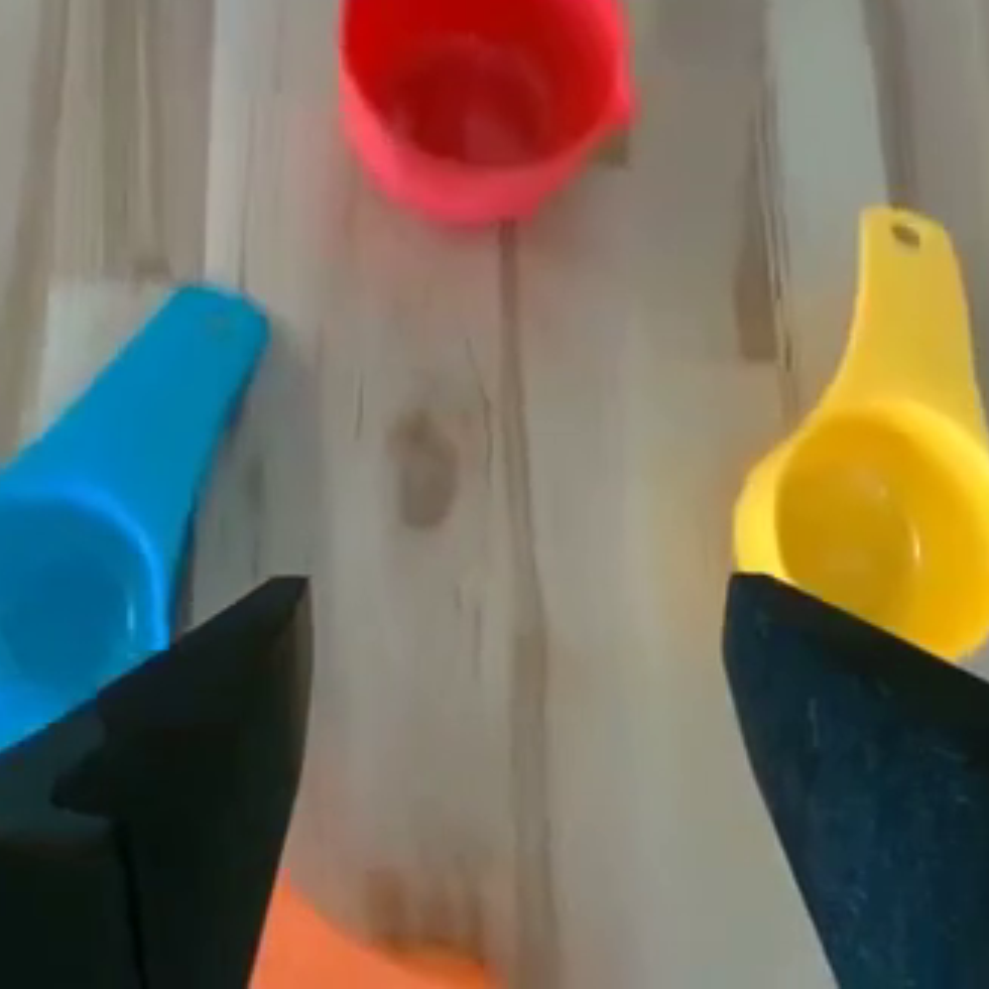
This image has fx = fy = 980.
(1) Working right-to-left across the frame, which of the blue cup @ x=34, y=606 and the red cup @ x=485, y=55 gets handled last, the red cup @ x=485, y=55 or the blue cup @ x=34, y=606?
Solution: the blue cup
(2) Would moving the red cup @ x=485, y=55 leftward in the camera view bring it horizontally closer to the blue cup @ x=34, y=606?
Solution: yes
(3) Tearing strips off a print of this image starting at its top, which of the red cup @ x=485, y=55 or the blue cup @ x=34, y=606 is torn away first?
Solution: the red cup
